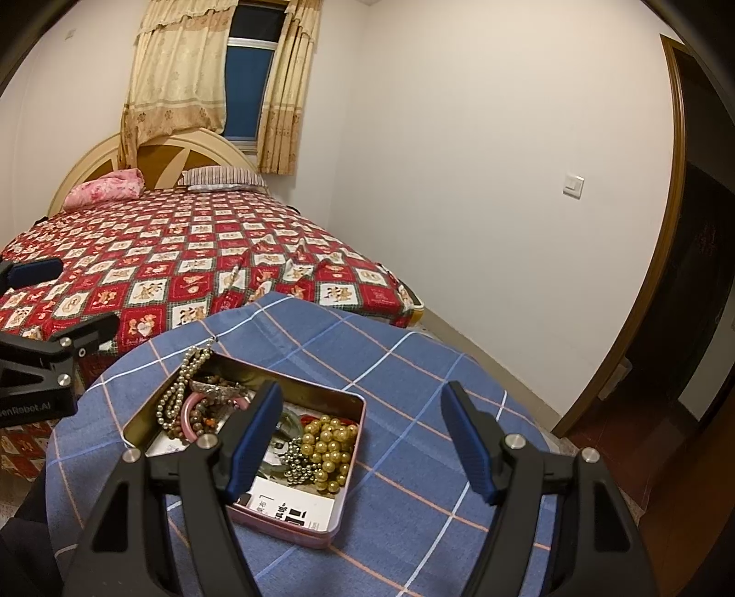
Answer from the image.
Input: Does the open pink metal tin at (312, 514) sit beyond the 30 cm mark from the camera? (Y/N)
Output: N
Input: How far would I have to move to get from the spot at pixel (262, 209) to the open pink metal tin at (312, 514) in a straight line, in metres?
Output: around 1.308 m
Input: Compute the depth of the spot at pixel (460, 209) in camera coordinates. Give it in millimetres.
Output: around 1404 mm
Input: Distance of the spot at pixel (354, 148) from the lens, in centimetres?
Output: around 210.6 cm
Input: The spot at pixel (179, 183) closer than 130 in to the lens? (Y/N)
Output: Y
